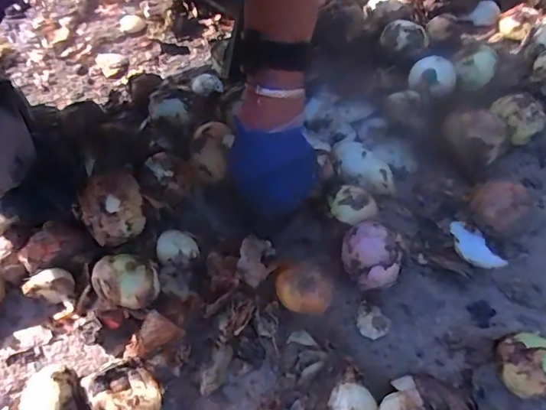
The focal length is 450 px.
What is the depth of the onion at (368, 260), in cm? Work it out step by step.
Opposite edges: (368, 220), (368, 289)
Real span ≈ 6.9 cm
Span in pixels = 289 - 220 = 69 px
Distance from the camera = focal length · real span / span in pixels = 450 · 6.9 / 69 = 45.0 cm
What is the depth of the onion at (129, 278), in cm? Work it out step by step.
Opposite edges: (91, 281), (159, 281)
Real span ≈ 6.7 cm
Span in pixels = 159 - 91 = 68 px
Distance from the camera = focal length · real span / span in pixels = 450 · 6.7 / 68 = 44.3 cm
